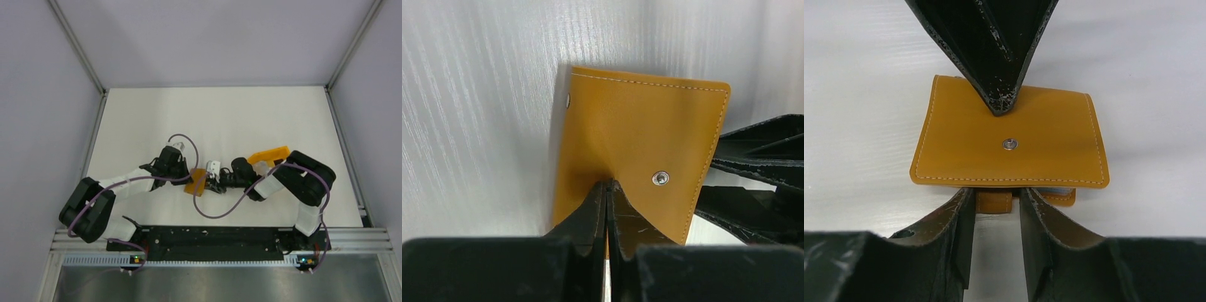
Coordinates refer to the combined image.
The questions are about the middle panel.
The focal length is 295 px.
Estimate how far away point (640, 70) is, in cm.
15.1
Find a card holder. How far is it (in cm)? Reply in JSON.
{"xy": [638, 134], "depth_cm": 13.8}
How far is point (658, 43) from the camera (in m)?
0.150
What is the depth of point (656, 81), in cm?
12.8
